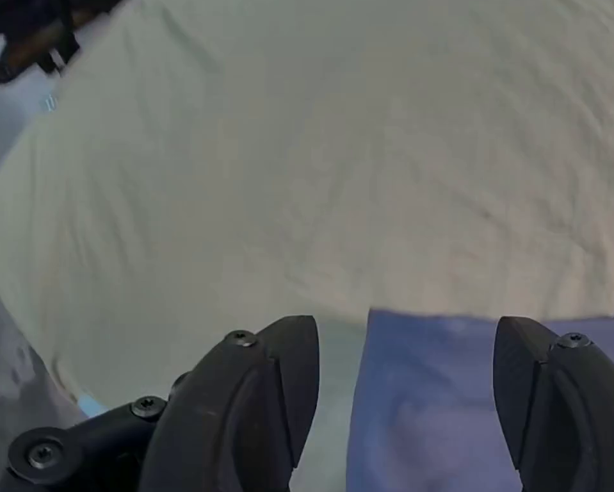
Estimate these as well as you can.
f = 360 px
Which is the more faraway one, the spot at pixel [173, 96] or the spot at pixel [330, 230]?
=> The spot at pixel [173, 96].
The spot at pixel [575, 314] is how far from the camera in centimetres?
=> 20.9 cm.
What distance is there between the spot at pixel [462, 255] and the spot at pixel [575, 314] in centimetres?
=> 9.5 cm.
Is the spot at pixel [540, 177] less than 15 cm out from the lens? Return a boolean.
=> False
